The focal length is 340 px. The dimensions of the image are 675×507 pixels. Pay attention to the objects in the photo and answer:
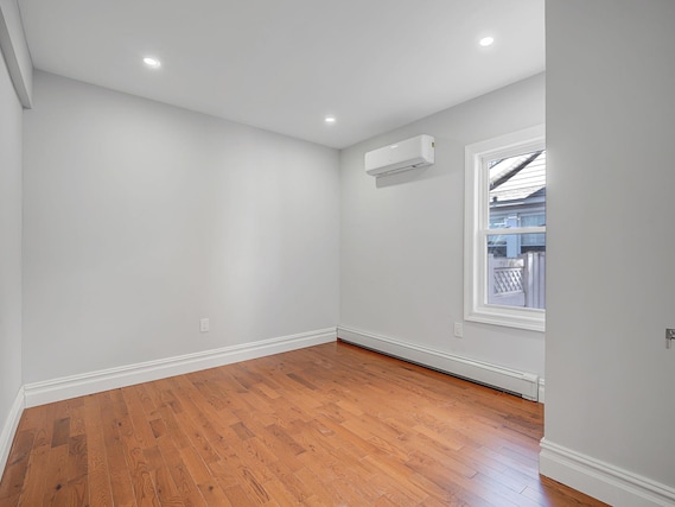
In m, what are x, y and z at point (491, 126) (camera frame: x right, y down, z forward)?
(1.31, -1.07, 2.83)

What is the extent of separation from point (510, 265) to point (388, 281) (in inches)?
51.4

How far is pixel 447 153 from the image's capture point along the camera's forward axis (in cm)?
317

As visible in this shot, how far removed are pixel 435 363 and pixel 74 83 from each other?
3832 mm

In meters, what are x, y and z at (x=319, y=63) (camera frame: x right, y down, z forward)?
(-0.12, -1.37, 2.47)

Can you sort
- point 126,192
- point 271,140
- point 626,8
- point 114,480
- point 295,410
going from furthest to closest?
point 271,140
point 126,192
point 295,410
point 114,480
point 626,8

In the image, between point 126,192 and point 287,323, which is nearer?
point 126,192

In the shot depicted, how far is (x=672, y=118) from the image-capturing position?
1.30 m

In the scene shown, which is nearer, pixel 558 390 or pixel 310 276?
pixel 558 390

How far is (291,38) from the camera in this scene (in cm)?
218

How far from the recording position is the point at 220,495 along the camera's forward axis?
1.60 metres

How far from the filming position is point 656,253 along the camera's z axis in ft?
4.42

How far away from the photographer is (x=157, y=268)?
10.2ft

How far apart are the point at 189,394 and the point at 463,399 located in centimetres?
214

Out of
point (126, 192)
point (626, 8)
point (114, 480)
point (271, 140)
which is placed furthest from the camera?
point (271, 140)

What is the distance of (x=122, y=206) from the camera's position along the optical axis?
2935mm

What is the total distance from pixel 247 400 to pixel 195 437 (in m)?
0.54

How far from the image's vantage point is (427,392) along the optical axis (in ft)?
8.92

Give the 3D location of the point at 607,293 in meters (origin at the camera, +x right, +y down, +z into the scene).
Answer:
(1.21, 0.18, 1.47)

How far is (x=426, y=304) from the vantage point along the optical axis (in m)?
3.36

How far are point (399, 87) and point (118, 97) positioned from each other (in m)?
2.34

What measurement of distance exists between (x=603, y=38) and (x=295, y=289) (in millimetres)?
3370

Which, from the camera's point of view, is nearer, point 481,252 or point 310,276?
point 481,252
